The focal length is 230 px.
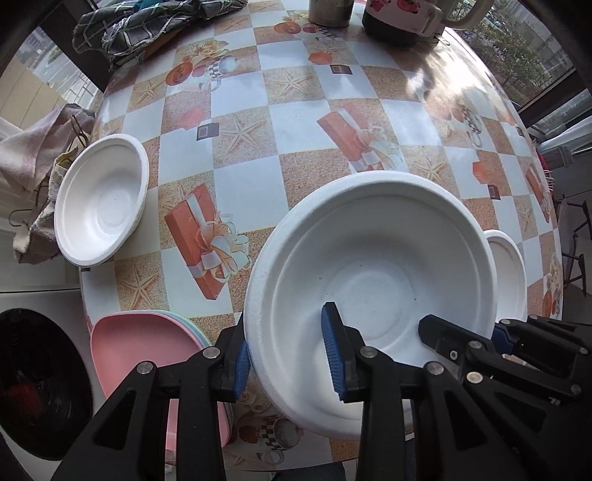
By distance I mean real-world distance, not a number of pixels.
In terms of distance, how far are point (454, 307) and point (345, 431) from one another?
9.7 centimetres

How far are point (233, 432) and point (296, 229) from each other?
8.30 inches

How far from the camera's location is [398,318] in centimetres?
12.0

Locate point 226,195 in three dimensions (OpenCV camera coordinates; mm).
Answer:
(-57, -50, 193)

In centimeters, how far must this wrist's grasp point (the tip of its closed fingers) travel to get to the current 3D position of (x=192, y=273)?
10.3

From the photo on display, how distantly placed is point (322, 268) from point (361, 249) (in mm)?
25

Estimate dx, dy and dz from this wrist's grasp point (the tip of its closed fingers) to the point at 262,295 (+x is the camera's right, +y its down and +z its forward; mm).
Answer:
(-12, -16, -33)

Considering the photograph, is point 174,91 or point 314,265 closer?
point 314,265

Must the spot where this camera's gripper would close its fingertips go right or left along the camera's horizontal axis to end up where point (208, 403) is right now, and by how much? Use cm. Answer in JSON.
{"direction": "left", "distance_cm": 2.4}

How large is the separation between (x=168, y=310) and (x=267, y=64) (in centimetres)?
29.9

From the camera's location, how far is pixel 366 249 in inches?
4.91

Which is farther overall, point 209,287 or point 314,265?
point 209,287

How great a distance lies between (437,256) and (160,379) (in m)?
0.151

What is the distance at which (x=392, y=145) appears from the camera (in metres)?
0.199

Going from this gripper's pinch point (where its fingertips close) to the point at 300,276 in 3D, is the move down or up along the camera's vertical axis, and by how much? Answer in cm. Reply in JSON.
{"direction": "up", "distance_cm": 2.2}

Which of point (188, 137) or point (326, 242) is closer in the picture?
point (326, 242)

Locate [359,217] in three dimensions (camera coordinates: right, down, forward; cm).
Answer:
(3.6, -1.8, 11.5)

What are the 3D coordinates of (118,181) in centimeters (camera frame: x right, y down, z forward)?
(-19.3, -7.9, 19.3)

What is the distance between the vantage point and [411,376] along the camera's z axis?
6.4 cm

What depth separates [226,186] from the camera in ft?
0.635

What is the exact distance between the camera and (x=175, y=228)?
19.0 centimetres

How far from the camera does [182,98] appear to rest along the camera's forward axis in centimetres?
20.5

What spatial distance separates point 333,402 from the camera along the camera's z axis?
0.327ft

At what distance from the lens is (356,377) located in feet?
0.219

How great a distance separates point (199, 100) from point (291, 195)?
16.3 centimetres
